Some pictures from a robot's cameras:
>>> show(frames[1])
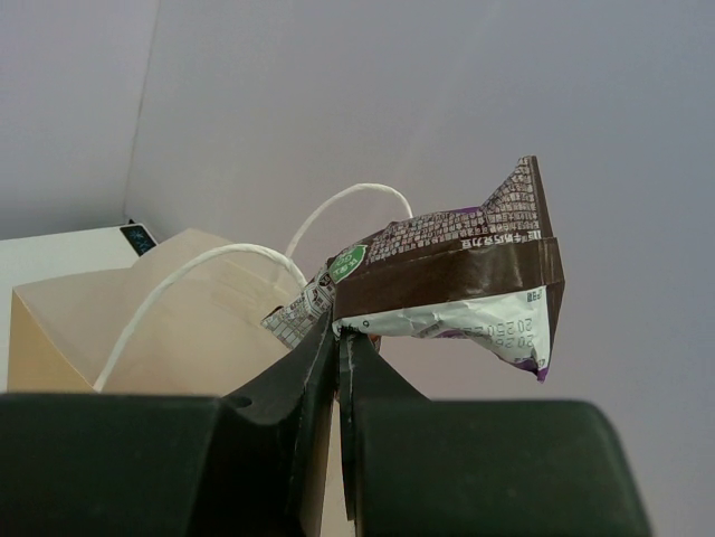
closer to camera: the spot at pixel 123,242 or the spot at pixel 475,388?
the spot at pixel 475,388
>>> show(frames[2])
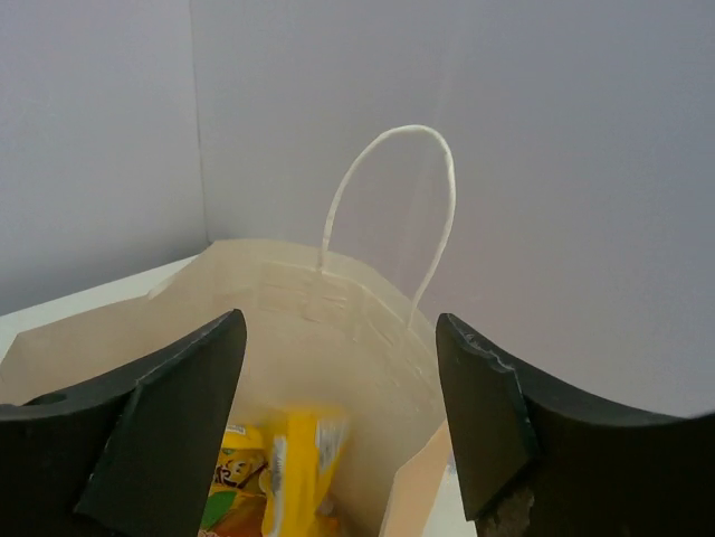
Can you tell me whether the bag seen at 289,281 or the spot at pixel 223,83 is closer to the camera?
the bag seen at 289,281
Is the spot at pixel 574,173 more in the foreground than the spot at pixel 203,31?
yes
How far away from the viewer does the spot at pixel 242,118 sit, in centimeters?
54.2 cm
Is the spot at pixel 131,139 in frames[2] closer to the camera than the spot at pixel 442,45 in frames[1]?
no
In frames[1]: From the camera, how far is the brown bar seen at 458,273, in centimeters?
10.8 cm
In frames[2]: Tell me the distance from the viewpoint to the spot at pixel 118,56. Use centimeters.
51.2 cm
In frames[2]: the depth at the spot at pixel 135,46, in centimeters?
51.8 cm
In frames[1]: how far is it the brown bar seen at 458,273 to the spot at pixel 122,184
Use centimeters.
68.4 cm
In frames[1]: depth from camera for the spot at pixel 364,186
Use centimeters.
41.1 cm
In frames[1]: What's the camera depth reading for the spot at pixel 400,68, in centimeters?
36.7 cm
